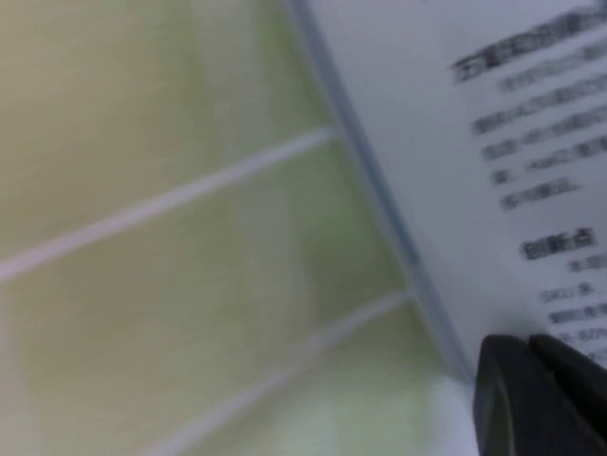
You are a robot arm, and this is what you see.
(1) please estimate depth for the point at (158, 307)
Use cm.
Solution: 11.6 cm.
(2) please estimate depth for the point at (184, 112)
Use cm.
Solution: 11.7 cm.
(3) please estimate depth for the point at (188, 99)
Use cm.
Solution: 11.8 cm.
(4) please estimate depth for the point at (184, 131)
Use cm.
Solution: 11.8 cm.
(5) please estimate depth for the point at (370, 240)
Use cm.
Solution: 13.7 cm.
